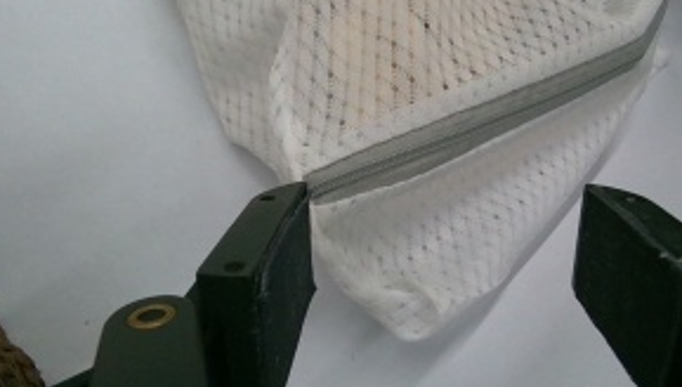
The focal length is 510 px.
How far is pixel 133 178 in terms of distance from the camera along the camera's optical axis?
19.4cm

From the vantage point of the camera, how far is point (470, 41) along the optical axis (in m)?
0.241

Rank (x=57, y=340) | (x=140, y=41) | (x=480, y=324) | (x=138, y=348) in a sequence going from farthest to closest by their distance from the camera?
(x=140, y=41) → (x=480, y=324) → (x=57, y=340) → (x=138, y=348)

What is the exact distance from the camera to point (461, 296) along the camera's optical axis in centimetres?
18.0

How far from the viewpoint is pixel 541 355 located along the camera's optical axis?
0.184 meters

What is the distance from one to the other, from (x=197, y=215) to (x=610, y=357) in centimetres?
16.6

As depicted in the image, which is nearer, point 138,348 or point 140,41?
point 138,348

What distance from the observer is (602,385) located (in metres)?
0.181

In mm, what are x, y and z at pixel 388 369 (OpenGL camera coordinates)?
(16, -60, -173)

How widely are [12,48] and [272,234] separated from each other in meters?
0.183

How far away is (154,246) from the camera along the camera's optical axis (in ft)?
0.598

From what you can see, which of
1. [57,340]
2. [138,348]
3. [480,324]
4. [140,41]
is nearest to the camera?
[138,348]

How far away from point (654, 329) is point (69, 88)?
21.3cm

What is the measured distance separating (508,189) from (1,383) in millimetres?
174

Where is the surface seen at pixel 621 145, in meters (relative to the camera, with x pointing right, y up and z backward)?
(0.142, 0.025, -0.246)

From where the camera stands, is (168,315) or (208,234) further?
(208,234)

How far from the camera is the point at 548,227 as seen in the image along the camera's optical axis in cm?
21.1

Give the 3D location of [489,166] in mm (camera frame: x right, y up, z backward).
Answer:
(59, 11, -197)

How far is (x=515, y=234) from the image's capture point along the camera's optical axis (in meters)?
0.195

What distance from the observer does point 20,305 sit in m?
0.166

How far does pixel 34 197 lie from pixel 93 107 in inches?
1.65

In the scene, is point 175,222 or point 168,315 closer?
point 168,315

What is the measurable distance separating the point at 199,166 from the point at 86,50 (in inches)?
2.77
